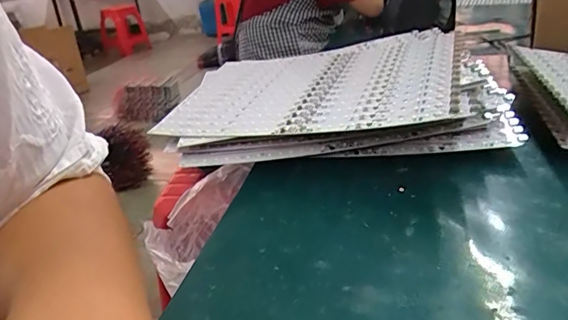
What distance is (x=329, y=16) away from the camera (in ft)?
4.037

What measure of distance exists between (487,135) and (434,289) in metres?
0.202

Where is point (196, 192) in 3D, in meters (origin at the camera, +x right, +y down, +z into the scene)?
(-0.126, 0.046, 0.675)

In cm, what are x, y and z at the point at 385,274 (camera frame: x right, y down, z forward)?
(6.3, 7.1, 29.4)

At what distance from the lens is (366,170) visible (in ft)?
1.393

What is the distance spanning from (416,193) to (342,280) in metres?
0.119

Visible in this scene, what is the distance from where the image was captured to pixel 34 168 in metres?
0.250

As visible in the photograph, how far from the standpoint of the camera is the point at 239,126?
1.462 feet

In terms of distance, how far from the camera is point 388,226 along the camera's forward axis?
0.341 metres

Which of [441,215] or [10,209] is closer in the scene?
[10,209]

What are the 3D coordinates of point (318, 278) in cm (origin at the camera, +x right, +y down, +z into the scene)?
(2.2, 7.5, 29.6)

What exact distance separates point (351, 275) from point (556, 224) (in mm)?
148

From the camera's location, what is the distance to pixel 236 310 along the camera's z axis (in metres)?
0.280

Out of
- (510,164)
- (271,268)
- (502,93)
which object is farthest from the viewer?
(502,93)

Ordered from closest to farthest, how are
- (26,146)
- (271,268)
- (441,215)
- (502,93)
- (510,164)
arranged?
(26,146), (271,268), (441,215), (510,164), (502,93)

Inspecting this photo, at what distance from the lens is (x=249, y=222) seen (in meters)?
0.368

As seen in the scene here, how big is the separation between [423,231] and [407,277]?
5.0 cm

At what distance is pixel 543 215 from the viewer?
33.1 cm

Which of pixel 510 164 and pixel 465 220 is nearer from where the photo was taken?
pixel 465 220

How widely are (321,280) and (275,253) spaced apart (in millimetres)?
44

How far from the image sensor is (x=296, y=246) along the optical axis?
32.8 cm

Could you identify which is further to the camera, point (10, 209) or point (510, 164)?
point (510, 164)

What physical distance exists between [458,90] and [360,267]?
195mm
